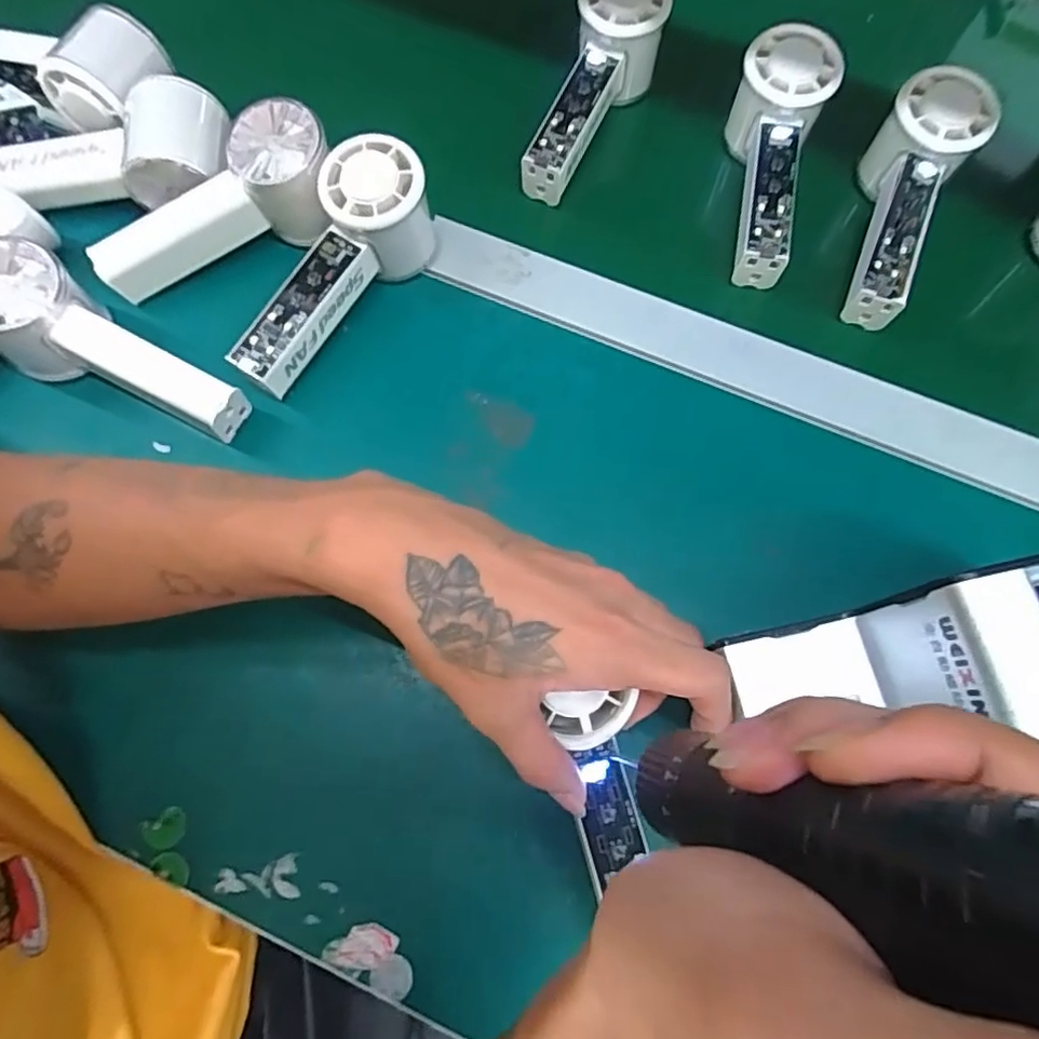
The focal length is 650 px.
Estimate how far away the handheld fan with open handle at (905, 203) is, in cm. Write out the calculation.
Endpoints: (972, 71), (842, 322)
Actual size ≈ 16.9 cm
Apparent size = √((972 - 842)² + (322 - 71)²) = 283 px
Distance = focal length × actual size / apparent size = 650 × 16.9 / 283 = 38.8 cm
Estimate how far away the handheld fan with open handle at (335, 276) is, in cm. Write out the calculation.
Endpoints: (407, 143), (280, 400)
Actual size ≈ 16.5 cm
Apparent size = √((407 - 280)² + (400 - 143)²) = 287 px
Distance = focal length × actual size / apparent size = 650 × 16.5 / 287 = 37.4 cm
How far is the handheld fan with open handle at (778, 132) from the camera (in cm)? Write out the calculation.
Endpoints: (810, 25), (733, 285)
Actual size ≈ 16.6 cm
Apparent size = √((810 - 733)² + (285 - 25)²) = 271 px
Distance = focal length × actual size / apparent size = 650 × 16.6 / 271 = 39.8 cm
